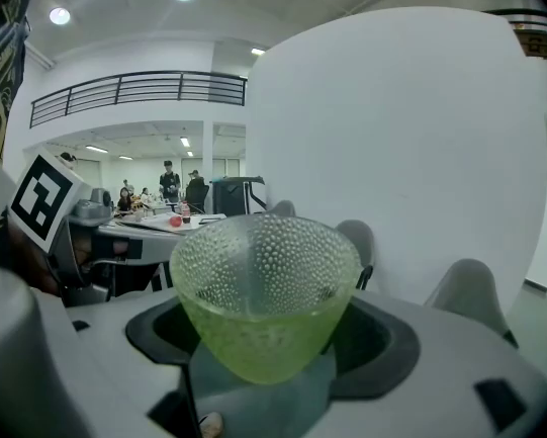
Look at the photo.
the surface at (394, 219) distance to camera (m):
0.78
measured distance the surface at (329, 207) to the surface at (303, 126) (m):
0.89
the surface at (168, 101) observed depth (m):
2.32
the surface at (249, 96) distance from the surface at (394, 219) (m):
3.61
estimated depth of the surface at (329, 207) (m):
1.27
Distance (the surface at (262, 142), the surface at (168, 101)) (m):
2.35
